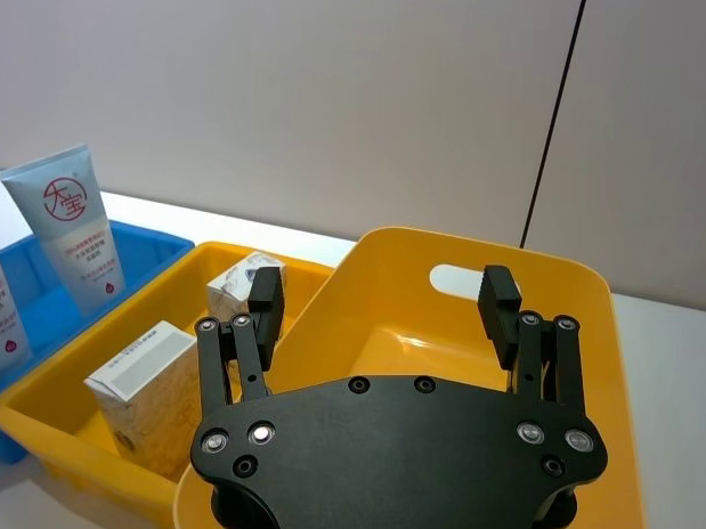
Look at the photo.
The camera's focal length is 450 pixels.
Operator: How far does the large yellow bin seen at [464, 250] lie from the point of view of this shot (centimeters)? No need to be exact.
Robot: 39
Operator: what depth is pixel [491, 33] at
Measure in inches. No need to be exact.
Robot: 17
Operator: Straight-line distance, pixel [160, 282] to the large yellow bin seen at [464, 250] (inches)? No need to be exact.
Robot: 11
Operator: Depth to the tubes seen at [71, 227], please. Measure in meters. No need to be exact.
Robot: 0.40
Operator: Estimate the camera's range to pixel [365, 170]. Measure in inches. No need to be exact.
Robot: 21
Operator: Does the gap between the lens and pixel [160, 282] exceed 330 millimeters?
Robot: Yes.
